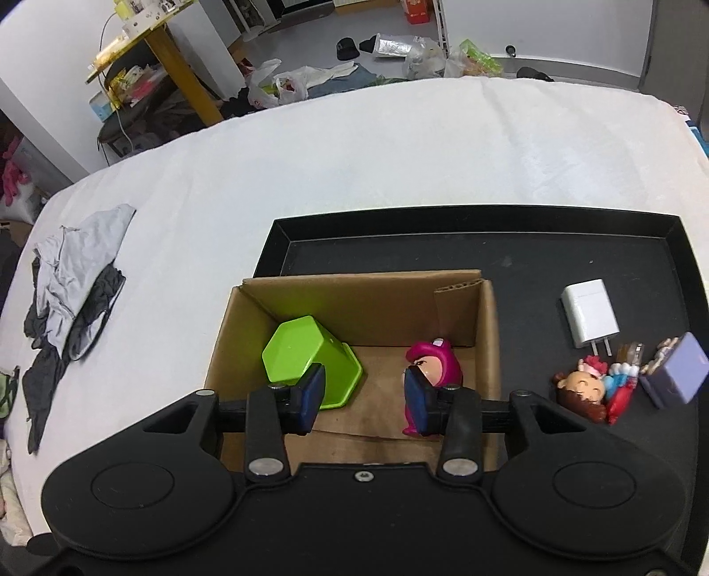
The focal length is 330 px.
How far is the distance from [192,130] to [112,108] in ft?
1.579

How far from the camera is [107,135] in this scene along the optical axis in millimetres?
1005

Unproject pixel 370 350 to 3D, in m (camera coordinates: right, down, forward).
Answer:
(0.004, 0.043, 0.246)

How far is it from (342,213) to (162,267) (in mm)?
275

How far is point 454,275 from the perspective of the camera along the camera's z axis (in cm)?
16.0

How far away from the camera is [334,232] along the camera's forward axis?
317mm

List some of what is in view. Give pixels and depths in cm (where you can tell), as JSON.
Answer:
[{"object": "small cartoon figurine", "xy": [585, 390], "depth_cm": 17.7}, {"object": "white charger", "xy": [590, 317], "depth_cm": 20.5}, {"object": "lilac block", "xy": [676, 375]}, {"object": "green hexagonal cup", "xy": [306, 357]}, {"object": "black tray", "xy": [488, 248], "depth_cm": 27.4}, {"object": "open cardboard box", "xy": [372, 301], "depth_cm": 19.0}]

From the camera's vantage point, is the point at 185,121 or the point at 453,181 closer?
the point at 453,181

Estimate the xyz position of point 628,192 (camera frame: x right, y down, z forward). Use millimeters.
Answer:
(278, -106, 255)

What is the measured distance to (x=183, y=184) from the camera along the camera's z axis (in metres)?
0.469

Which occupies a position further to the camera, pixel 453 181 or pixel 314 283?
pixel 453 181

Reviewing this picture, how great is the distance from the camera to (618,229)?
237 mm

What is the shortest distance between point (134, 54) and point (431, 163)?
5.246 feet

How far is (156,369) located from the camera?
1.042 feet

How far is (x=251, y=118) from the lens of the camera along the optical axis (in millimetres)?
491

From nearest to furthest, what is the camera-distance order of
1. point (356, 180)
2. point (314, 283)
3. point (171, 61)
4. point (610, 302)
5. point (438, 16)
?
point (314, 283), point (610, 302), point (356, 180), point (171, 61), point (438, 16)

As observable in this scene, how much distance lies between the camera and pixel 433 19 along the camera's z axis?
1.407 meters

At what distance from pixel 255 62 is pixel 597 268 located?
2.318 m
